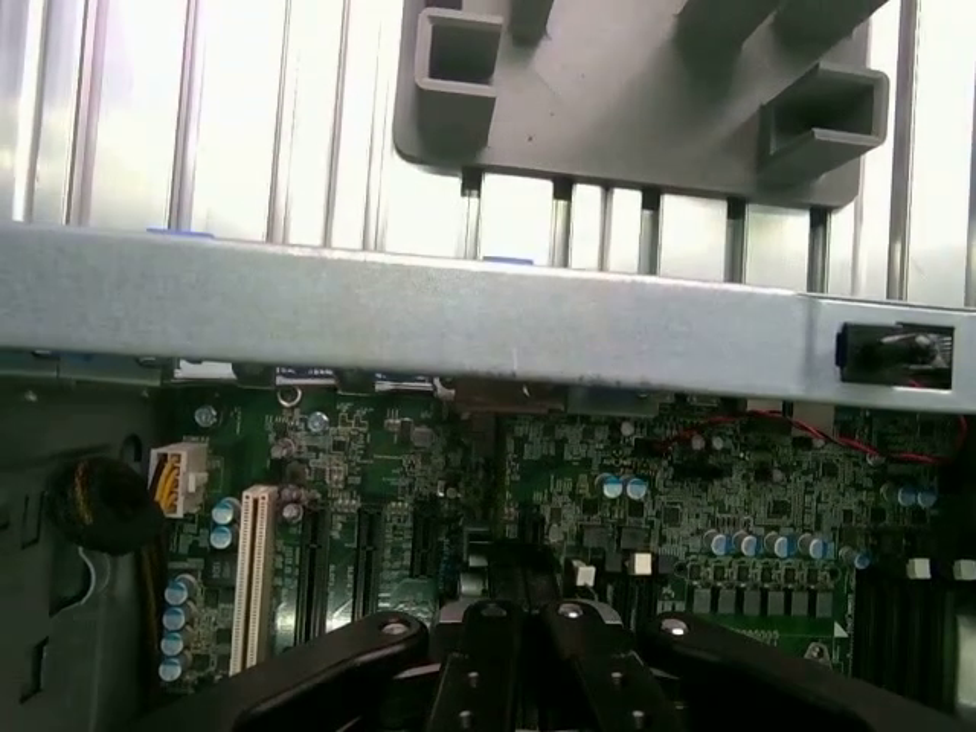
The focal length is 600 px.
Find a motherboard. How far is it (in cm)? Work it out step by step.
Pixel: (743, 522)
Edges: (168, 540), (924, 530)
Apparent span = sqrt((924 - 168)^2 + (540 - 530)^2) = 756 px
Actual span ≈ 30.5 cm
Distance from the camera = focal length * actual span / apparent span = 600 * 30.5 / 756 = 24.2 cm
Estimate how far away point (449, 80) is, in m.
0.234
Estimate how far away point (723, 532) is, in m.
0.240
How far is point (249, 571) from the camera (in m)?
0.213
